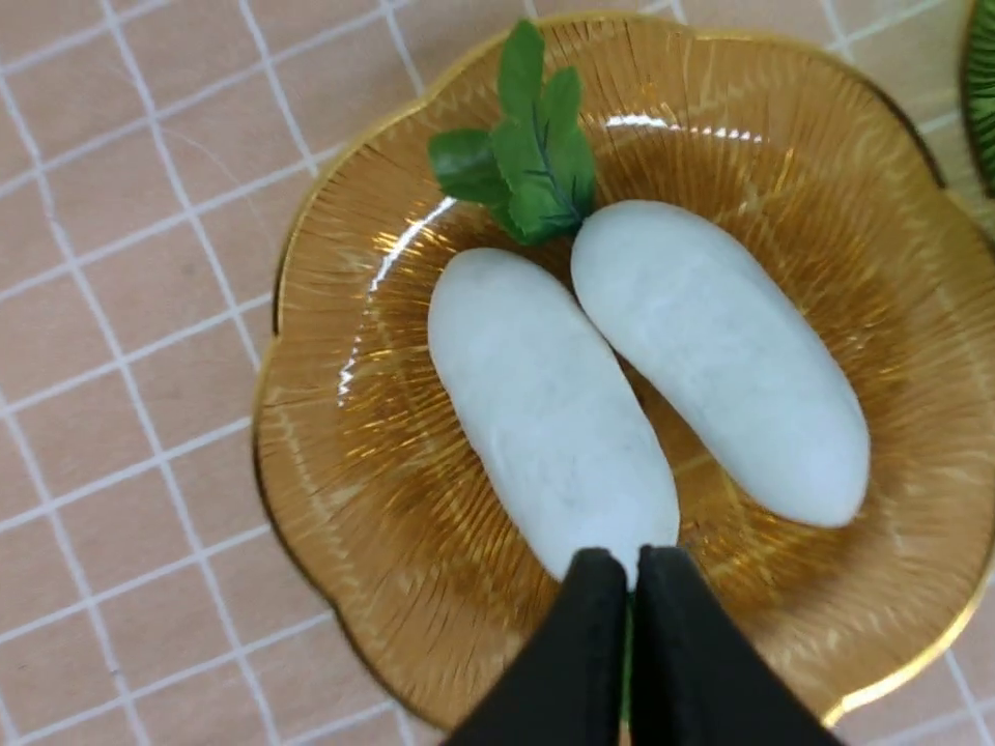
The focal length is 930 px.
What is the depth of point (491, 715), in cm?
7.8
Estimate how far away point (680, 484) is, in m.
0.324
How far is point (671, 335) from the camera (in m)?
0.273
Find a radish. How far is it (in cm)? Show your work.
Location: (551, 395)
Endpoints: (478, 455), (625, 378)
Apparent size = √((625 − 478)² + (455 − 378)²) = 166 px
True size ≈ 5.1 cm
Distance from the camera = focal length × true size ÷ apparent size = 930 × 5.1 ÷ 166 = 28.6 cm
